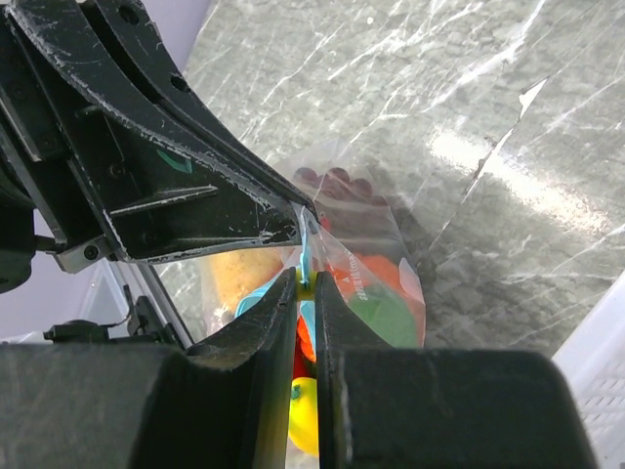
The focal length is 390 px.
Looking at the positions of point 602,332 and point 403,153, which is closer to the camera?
point 602,332

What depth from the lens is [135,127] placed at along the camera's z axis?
0.132m

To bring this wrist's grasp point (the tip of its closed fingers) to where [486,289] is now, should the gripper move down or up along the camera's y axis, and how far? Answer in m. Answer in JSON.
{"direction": "down", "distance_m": 0.022}

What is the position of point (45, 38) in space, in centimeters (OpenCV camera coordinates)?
(-9.1, -6.4, 12.6)

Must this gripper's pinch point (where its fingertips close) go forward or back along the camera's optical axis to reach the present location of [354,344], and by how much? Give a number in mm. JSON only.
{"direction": "back", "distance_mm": 70}

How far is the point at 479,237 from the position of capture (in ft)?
0.913

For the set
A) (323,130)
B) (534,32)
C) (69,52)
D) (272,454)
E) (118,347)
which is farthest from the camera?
(323,130)

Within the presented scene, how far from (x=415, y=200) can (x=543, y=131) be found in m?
0.102

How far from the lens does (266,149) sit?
44.7 cm

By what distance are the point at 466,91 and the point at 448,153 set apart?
1.95 inches

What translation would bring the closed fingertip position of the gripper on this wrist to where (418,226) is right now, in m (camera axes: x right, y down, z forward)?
(0.085, -0.024, 0.161)

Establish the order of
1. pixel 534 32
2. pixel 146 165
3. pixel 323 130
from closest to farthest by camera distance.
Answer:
pixel 146 165, pixel 534 32, pixel 323 130

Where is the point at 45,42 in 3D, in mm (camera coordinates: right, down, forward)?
(-91, -63, 125)

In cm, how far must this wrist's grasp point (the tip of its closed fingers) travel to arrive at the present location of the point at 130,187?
8.2

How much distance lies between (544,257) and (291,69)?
32.6 centimetres

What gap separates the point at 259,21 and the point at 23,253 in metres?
0.395

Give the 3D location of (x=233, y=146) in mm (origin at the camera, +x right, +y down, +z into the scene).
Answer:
(-32, -32, 143)

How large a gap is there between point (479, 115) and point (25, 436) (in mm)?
312

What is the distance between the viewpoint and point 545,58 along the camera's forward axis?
26.1 cm

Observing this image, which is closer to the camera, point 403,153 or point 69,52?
point 69,52

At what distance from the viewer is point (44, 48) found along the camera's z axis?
0.411 ft

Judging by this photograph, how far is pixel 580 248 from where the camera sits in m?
0.237

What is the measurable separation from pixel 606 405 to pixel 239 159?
8.58 inches

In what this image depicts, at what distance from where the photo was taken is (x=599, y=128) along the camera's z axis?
0.237 metres

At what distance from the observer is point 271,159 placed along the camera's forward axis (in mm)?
438

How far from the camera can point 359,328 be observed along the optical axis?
8.9cm

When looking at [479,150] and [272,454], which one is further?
[479,150]
